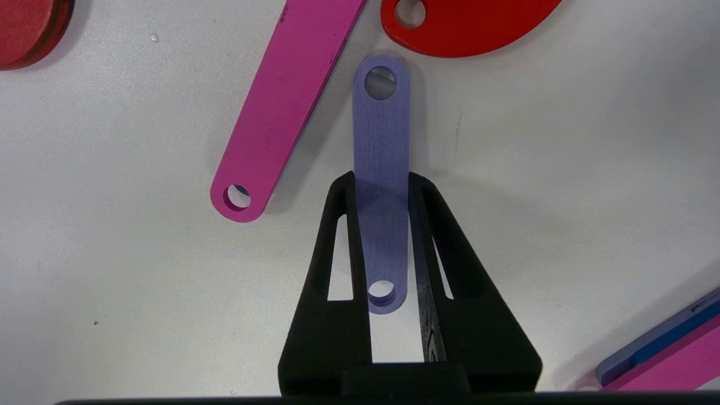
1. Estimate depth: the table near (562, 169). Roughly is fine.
12 centimetres or so.
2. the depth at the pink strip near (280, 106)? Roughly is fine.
12 centimetres.
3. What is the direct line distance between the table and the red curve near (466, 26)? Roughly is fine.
6 centimetres
